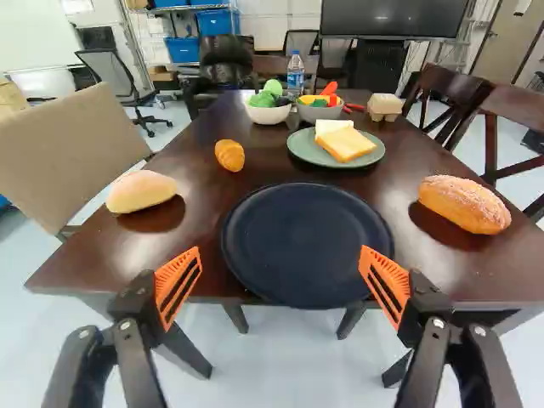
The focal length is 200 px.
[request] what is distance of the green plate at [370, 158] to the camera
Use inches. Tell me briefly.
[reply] Measured from the camera, the green plate at [370, 158] is 19.5 in away.
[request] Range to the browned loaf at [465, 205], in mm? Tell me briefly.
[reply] From the viewpoint of this photo, the browned loaf at [465, 205] is 312 mm away.
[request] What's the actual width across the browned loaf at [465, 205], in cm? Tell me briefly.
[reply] The estimated width of the browned loaf at [465, 205] is 7.3 cm.
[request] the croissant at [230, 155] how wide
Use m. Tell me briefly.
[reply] The croissant at [230, 155] is approximately 0.068 m in width.
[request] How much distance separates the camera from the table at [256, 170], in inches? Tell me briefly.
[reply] From the lens, the table at [256, 170] is about 18.8 in away.
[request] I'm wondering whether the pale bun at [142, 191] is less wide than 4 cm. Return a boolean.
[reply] false
